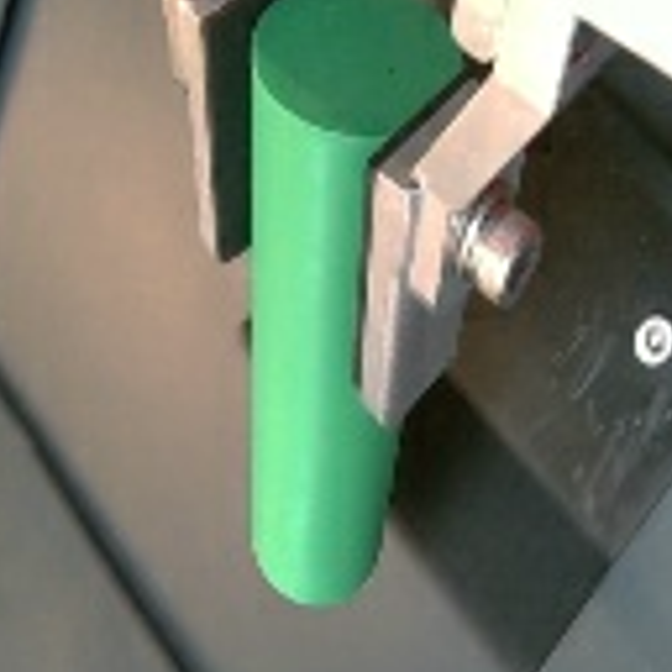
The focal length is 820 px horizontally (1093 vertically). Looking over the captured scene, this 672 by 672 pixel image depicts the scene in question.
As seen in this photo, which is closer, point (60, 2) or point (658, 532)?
point (658, 532)

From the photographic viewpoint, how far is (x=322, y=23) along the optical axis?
132 millimetres

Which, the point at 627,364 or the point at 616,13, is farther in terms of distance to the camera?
the point at 627,364

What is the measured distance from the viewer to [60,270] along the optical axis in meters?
0.355

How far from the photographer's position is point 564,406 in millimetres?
245

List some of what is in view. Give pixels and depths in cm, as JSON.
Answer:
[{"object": "peg", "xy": [328, 328], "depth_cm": 14.0}]

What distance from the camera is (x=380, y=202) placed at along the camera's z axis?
0.115 m

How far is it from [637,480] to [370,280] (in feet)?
0.471

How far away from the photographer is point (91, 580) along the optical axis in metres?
0.340

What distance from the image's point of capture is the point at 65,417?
361 millimetres

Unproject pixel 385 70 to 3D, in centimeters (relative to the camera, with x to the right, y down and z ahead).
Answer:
(0.7, -2.9, 12.7)

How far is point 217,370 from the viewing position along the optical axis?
0.316 meters

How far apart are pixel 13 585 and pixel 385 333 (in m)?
0.271

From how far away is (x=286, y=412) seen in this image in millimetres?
155

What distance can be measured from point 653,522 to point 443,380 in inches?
2.71

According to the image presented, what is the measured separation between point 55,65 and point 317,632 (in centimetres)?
20.7

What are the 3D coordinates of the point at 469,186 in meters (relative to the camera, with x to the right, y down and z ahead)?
(0.017, -0.014, 0.105)

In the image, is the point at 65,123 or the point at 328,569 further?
the point at 65,123
